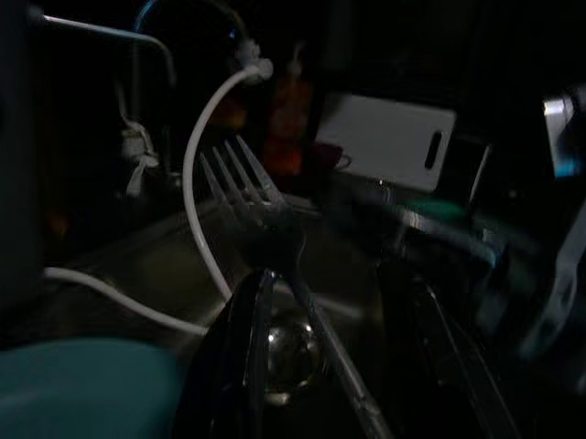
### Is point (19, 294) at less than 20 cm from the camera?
no

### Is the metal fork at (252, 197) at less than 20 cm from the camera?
yes

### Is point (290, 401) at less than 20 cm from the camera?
no

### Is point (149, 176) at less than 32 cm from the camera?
no

